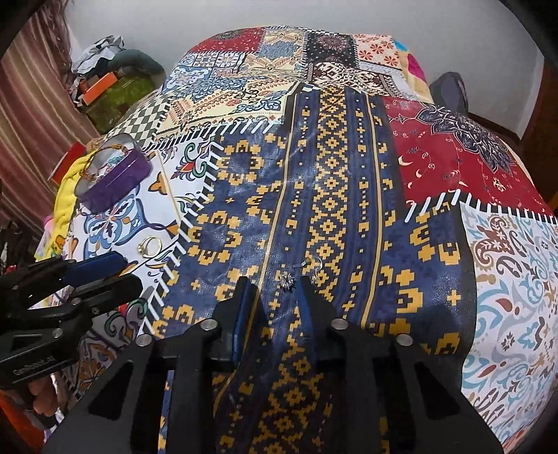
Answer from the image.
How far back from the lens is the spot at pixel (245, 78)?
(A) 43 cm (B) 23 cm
B
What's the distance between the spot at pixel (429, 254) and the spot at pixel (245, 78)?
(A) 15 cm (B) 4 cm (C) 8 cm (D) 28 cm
D
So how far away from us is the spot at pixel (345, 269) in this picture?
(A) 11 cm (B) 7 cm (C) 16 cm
A
